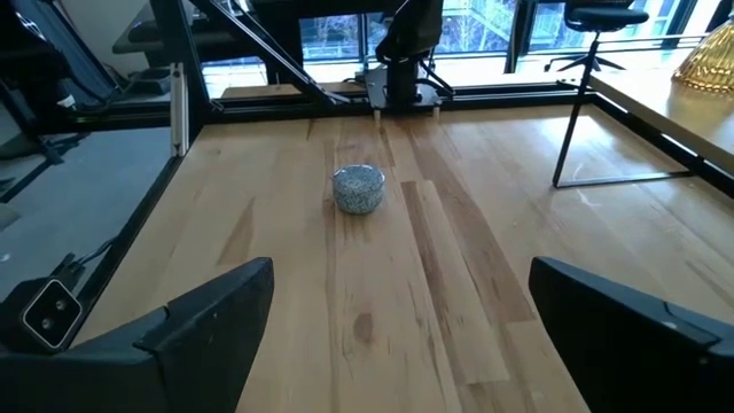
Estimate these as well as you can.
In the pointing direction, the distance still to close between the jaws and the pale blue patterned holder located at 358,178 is 331 mm.
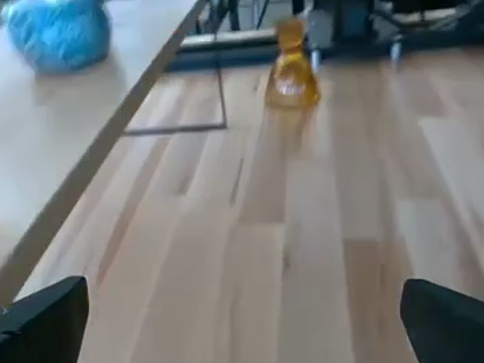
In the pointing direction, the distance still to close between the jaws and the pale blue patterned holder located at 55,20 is 176 mm.
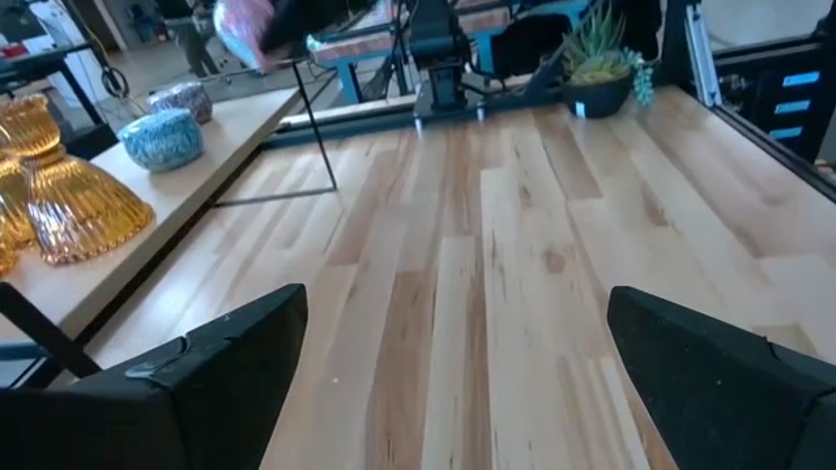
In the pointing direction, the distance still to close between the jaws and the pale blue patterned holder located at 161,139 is 263 mm.
